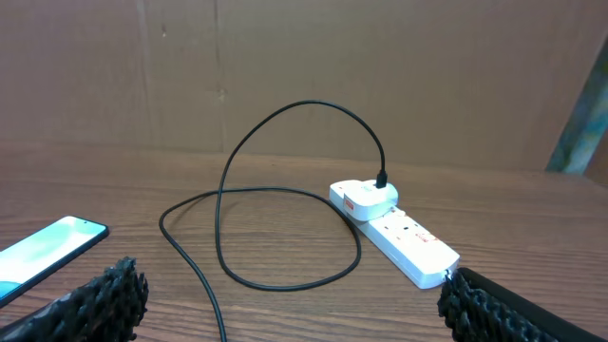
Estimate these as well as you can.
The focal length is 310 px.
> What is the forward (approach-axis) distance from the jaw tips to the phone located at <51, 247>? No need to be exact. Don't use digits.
two hundred eight millimetres
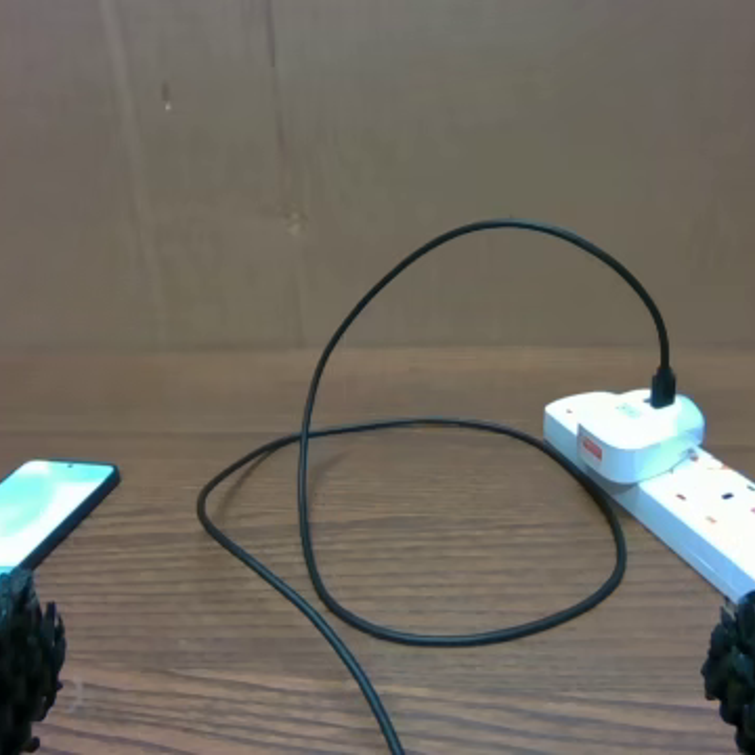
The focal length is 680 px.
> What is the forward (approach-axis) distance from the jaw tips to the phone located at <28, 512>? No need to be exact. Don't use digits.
two hundred seventy-three millimetres
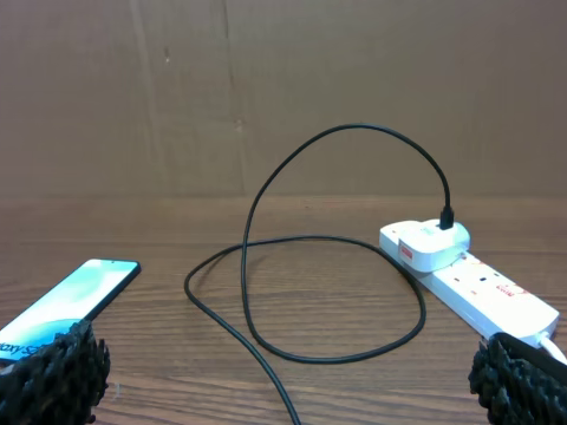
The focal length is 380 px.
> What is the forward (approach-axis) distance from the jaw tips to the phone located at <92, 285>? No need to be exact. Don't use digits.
two hundred eighty millimetres
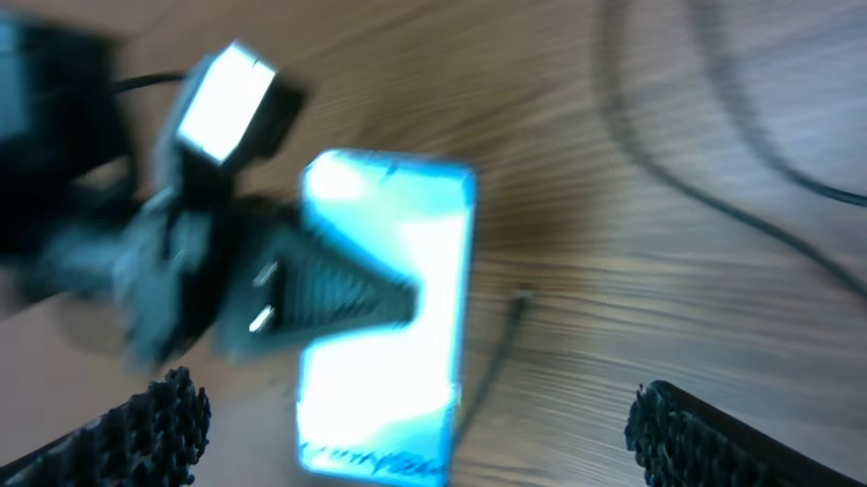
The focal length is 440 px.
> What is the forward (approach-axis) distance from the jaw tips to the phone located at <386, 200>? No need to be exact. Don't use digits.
one hundred eight millimetres
